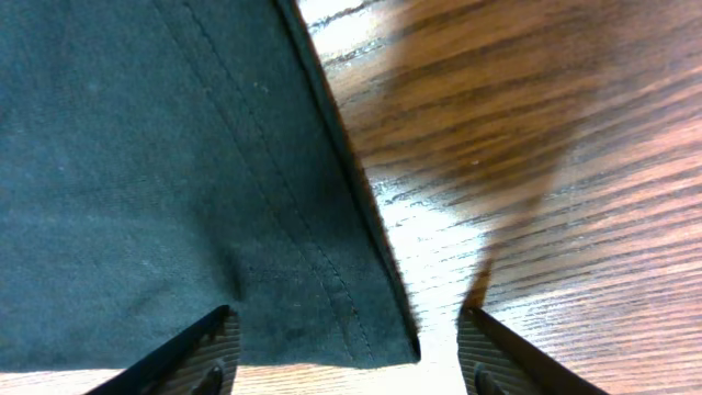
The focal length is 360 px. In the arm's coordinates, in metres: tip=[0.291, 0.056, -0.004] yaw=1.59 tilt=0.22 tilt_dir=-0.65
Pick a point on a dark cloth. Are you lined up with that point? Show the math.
Dark cloth: pixel (181, 212)
Spot straight below the gripper: (350, 309)
Gap right in the picture ≈ -0.041 m
Gap up in the picture ≈ 0.030 m
Picture right, in the arm's axes = (cos(yaw), sin(yaw)) = (cos(1.59), sin(1.59)) = (-0.019, 1.000)
Picture up, in the arm's axes = (-sin(yaw), cos(yaw)) = (-1.000, -0.019)
Move = gap right * picture right + gap up * picture up = -0.041 * (-0.019, 1.000) + 0.030 * (-1.000, -0.019) = (-0.029, -0.042) m
Goal = tip + move = (0.291, 0.056) + (-0.029, -0.042) = (0.262, 0.014) m
Length of the move = sqrt((-0.029)^2 + (-0.042)^2) = 0.051 m
Lined up (within 0.02 m)? 0.051 >= 0.02, so no
